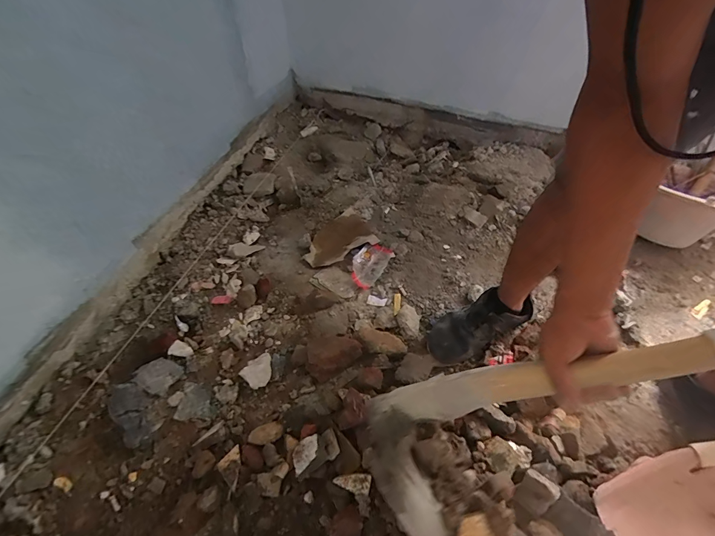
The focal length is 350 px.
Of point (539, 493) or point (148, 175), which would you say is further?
point (148, 175)

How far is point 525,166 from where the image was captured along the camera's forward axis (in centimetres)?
112.6

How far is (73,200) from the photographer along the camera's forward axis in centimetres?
66.9

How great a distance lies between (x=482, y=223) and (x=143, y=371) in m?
0.938

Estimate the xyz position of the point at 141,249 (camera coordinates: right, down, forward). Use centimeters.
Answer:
(-53.2, -4.5, 85.3)

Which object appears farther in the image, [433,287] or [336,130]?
[336,130]

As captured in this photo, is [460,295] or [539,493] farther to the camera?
[460,295]

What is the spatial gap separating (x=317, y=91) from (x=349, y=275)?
77.8 cm

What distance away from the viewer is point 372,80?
3.920 feet

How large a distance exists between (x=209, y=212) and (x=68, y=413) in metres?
0.572

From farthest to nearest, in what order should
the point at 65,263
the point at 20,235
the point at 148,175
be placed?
the point at 148,175
the point at 65,263
the point at 20,235

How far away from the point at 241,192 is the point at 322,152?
340 mm

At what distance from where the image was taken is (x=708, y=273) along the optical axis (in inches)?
35.58

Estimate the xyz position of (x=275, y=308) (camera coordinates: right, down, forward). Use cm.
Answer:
(-19.9, 9.8, 84.0)

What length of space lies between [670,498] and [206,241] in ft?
3.621

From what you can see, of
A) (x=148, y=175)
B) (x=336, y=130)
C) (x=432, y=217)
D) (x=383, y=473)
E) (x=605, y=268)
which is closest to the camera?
(x=605, y=268)

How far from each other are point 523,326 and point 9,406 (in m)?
1.064

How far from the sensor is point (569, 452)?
0.619 meters

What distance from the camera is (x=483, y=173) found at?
112.2 centimetres

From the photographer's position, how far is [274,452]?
657 millimetres

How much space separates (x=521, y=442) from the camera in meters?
0.628

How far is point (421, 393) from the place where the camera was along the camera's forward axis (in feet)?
1.566

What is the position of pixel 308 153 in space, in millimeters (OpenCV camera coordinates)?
(-173, -406, 1228)
